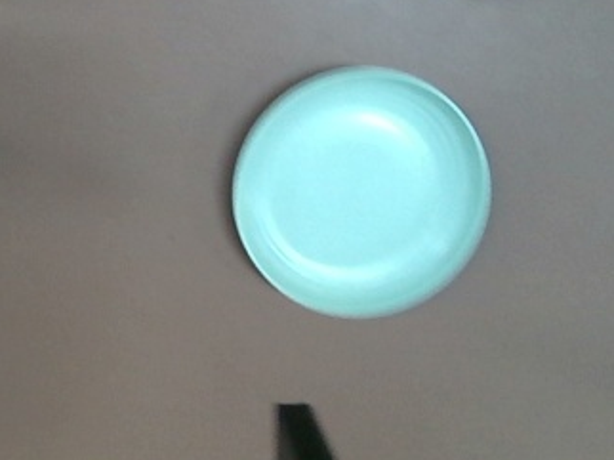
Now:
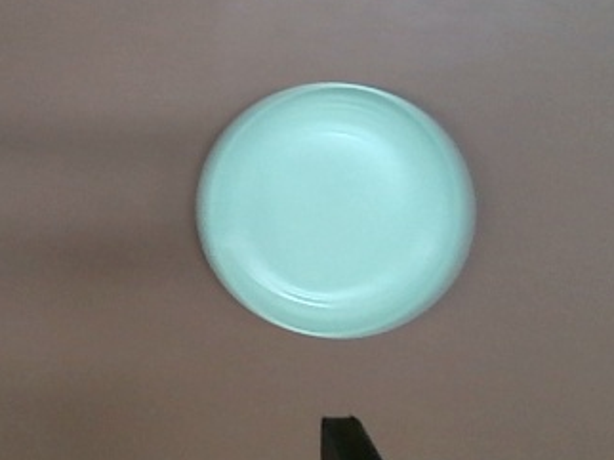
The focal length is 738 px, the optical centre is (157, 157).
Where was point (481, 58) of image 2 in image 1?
[535, 89]
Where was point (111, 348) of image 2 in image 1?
[99, 270]
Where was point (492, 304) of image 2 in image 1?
[466, 313]
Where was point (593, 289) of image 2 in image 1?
[554, 320]
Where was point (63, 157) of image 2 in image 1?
[110, 68]
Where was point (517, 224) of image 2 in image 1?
[512, 248]
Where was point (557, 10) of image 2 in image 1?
[613, 66]
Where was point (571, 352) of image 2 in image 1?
[516, 370]
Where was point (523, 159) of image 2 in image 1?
[538, 191]
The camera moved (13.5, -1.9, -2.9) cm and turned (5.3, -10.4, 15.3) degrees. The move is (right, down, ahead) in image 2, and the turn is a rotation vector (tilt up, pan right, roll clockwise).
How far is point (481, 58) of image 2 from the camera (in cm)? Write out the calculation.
Match in image 1: (535, 89)
Lens distortion: small
Corrected for the turn = (535, 89) rotated by (-5.3, 10.4, -15.3) degrees = (689, 26)
Disparity in x = 689 − 481 = 208 px
Pixels from centre = 689 − 157 = 532 px
Depth = (focal length × move right − pixels from centre × move ahead) ÷ disparity = (738 × 13.5 − 532 × (-2.9)) ÷ 208 = (9963 − (-1542.8)) ÷ 208 = 11505.8 ÷ 208 = 55.3 cm
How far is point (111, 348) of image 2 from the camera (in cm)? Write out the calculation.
Match in image 1: (99, 270)
Lens distortion: small
Corrected for the turn = (99, 270) rotated by (-5.3, 10.4, -15.3) degrees = (274, 335)
Disparity in x = 274 − 111 = 163 px
Pixels from centre = 274 − 157 = 117 px
Depth = (focal length × move right − pixels from centre × move ahead) ÷ disparity = (738 × 13.5 − 117 × (-2.9)) ÷ 163 = (9963 − (-339.3)) ÷ 163 = 10302.3 ÷ 163 = 63.2 cm
